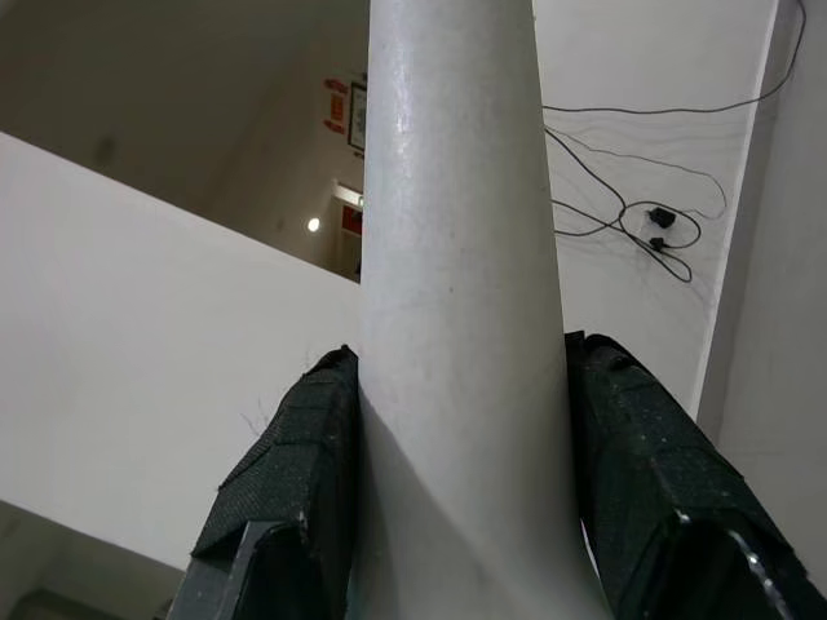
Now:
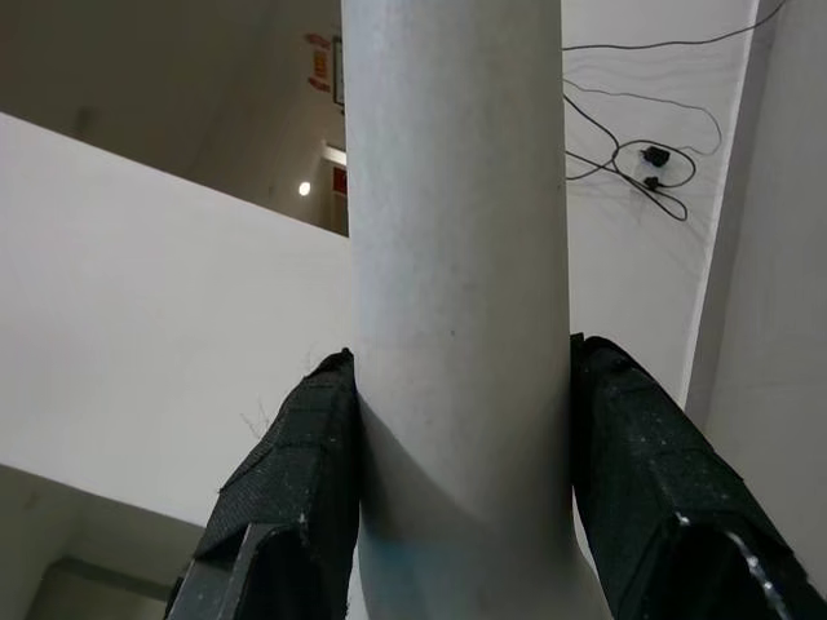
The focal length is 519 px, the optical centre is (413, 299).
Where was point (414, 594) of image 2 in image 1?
moved
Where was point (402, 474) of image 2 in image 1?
moved
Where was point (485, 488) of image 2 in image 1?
moved
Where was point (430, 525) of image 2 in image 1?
moved
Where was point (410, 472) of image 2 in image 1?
moved
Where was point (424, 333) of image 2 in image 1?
moved
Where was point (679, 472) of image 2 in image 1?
on the gripper
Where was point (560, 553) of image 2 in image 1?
on the gripper
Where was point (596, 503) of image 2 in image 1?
on the gripper
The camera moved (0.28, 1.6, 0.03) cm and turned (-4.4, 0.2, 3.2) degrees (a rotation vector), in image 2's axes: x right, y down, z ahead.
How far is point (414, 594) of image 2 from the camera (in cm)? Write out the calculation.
Match in image 1: it moved, so can't triangulate
Depth ~ 8.1 cm
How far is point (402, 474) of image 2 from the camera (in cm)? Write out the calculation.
Match in image 1: it moved, so can't triangulate
Depth ~ 8.0 cm
